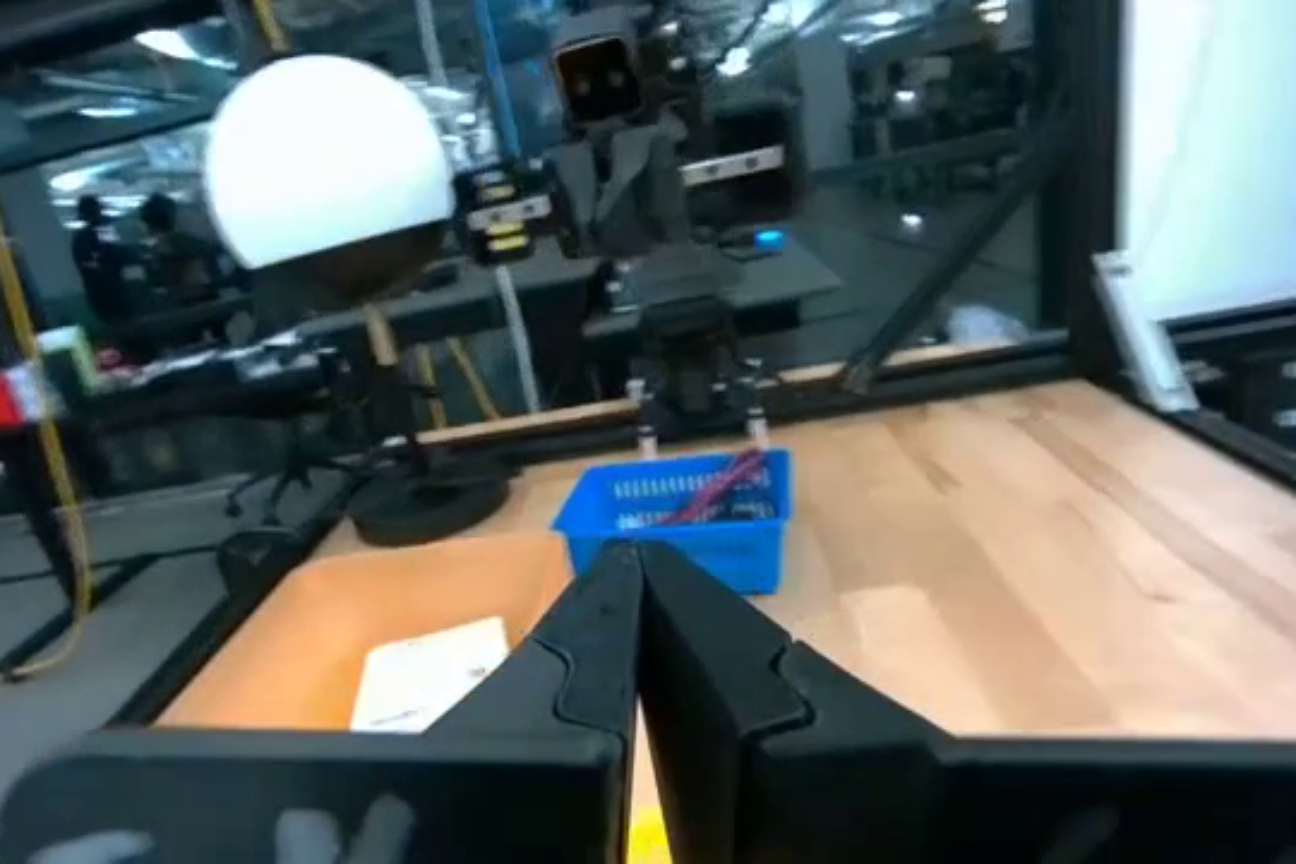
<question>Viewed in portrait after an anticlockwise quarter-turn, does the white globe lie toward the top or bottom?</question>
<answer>bottom</answer>
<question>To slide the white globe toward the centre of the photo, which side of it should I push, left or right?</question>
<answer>left</answer>
